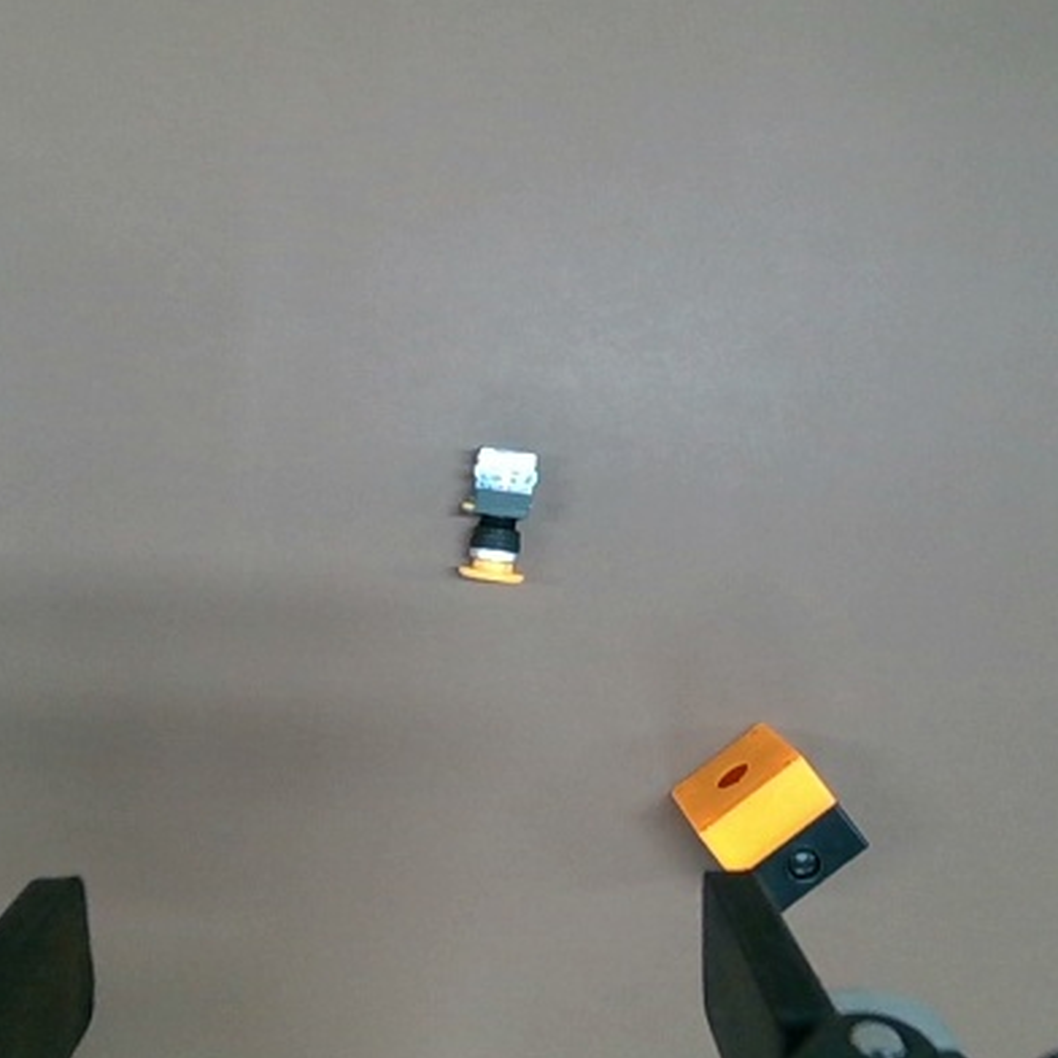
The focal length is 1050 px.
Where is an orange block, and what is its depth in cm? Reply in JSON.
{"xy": [757, 797], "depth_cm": 56.8}
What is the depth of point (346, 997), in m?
0.65
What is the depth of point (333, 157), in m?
0.61
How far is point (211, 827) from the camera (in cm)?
63.7
